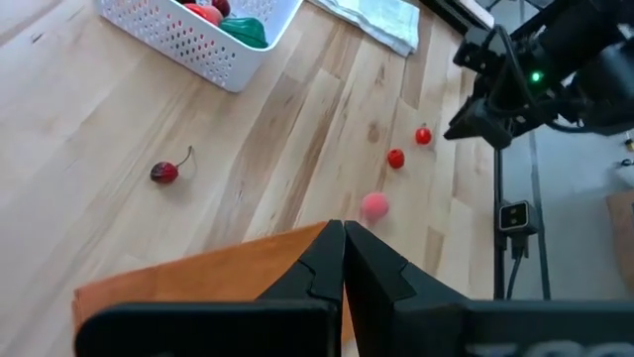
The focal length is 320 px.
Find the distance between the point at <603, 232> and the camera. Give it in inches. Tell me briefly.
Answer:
About 99.9 inches.
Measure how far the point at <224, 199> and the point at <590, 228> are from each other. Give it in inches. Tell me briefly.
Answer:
It's about 122.2 inches.
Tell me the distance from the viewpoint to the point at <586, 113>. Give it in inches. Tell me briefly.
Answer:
13.0 inches or so.
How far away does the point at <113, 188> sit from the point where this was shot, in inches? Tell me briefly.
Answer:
11.0 inches or so.
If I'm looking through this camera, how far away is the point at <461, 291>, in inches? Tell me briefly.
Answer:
Around 16.9 inches.
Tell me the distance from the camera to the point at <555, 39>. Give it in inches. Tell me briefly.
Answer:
Around 13.1 inches.
